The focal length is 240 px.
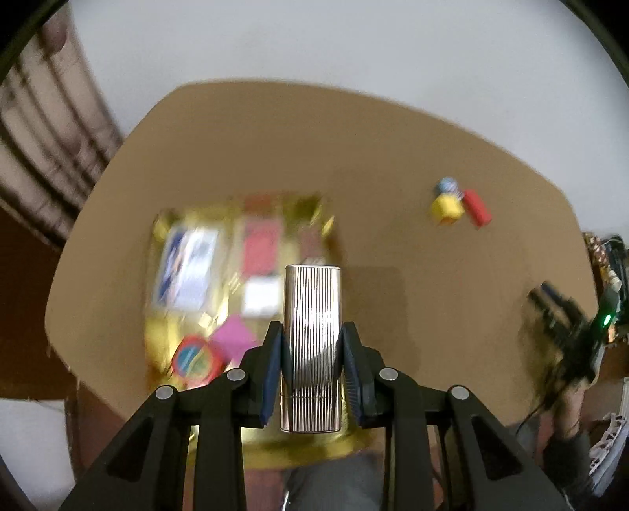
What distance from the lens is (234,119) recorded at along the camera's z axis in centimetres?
32.6

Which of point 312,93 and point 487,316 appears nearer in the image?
point 487,316

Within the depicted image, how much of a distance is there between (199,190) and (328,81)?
1.176 ft

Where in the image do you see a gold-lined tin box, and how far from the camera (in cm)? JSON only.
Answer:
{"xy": [157, 337], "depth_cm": 19.0}

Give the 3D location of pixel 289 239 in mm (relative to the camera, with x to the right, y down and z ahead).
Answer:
(-23, -26, 228)

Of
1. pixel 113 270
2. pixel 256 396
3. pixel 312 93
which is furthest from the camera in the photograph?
pixel 312 93

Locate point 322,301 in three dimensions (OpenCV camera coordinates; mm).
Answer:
(4, 15, 110)

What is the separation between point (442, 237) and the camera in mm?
276

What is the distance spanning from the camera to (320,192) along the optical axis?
28.1cm

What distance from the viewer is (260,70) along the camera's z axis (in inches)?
14.72

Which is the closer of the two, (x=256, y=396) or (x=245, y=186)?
(x=256, y=396)

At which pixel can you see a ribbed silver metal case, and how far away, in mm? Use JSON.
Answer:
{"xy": [312, 314], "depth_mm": 107}

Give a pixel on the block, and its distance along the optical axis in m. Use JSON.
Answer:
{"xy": [477, 208], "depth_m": 0.292}

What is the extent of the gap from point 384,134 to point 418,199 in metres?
0.138

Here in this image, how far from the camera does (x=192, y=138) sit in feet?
0.986

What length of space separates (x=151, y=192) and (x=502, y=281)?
1.610ft

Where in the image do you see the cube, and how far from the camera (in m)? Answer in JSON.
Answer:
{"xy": [446, 208], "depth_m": 0.269}

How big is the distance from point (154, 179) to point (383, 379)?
34.5 cm

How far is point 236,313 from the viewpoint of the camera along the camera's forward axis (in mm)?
199

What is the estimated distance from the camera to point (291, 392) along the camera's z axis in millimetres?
98

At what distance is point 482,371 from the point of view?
217 millimetres
